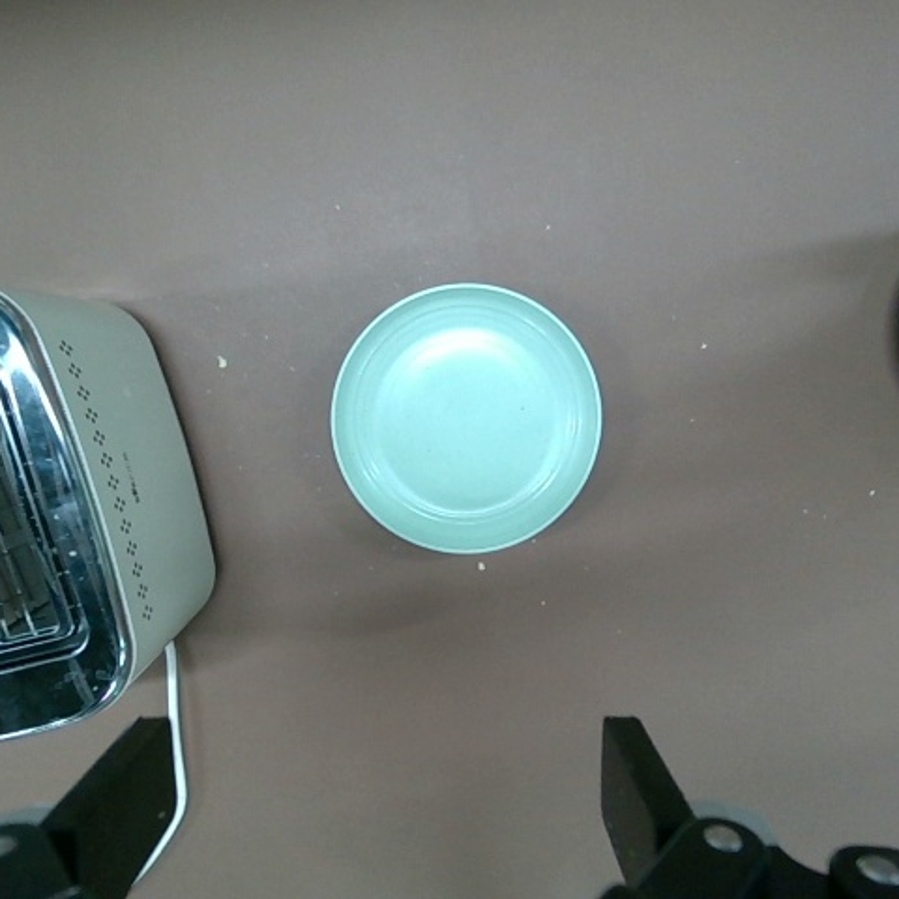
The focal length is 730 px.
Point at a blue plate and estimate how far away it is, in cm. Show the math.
Pixel: (465, 407)
Edges: (332, 418), (600, 418)
Apparent size = 600 - 332 = 268 px
True size ≈ 19.7 cm
Distance from the camera = focal length × true size / apparent size = 730 × 19.7 / 268 = 53.7 cm
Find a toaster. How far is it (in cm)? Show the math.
Pixel: (25, 407)
Edges: (8, 292), (39, 730)
Apparent size = √((39 - 8)² + (730 - 292)²) = 439 px
True size ≈ 23.5 cm
Distance from the camera = focal length × true size / apparent size = 730 × 23.5 / 439 = 39.1 cm
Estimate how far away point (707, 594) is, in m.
0.576
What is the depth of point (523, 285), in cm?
54.1
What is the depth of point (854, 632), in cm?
58.1
